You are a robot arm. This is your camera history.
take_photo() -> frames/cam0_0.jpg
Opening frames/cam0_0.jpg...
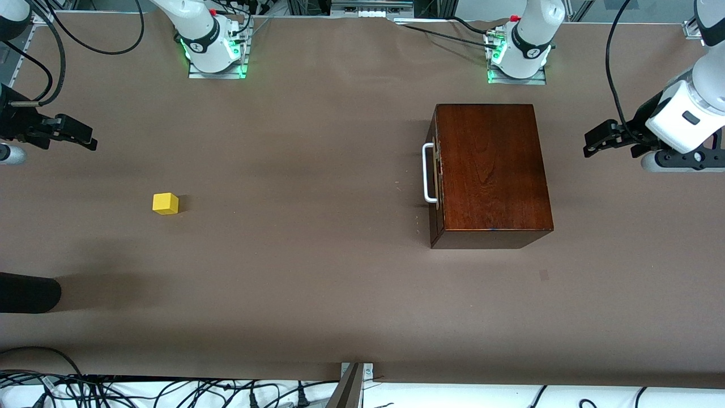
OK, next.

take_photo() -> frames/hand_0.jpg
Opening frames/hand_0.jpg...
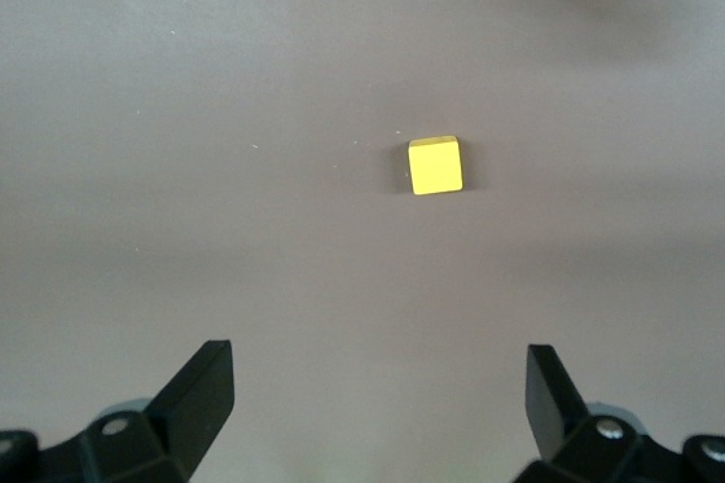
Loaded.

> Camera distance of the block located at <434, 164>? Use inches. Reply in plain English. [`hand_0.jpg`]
The block located at <434, 164> lies at roughly 18.8 inches from the camera.
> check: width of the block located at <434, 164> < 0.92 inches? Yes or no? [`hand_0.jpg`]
No.
